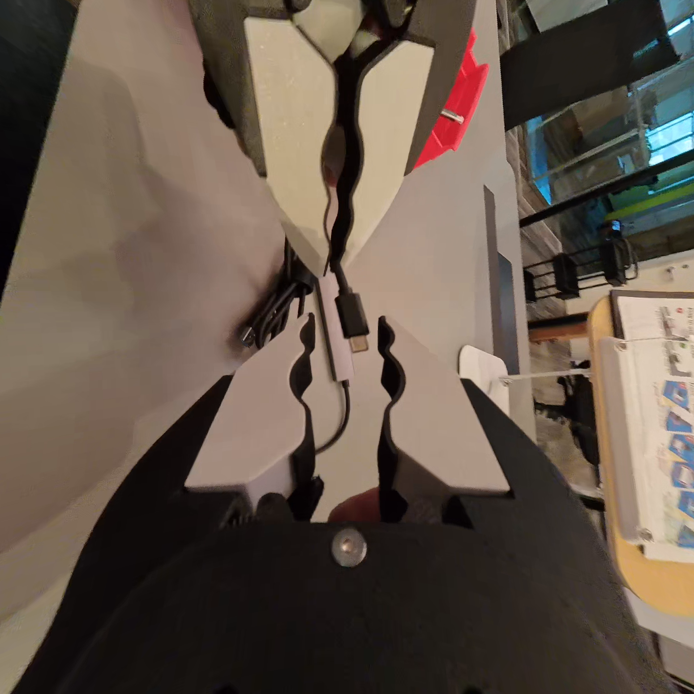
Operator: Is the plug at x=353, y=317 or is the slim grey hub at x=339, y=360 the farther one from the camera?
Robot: From the camera's viewpoint, the farther of the plug at x=353, y=317 and the slim grey hub at x=339, y=360 is the slim grey hub.
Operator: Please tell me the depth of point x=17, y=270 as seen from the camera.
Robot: The z-distance from the camera to point x=17, y=270 is 15.3 cm.
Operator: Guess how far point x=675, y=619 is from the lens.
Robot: Along the camera's viewing axis, point x=675, y=619 is 295.7 cm out.
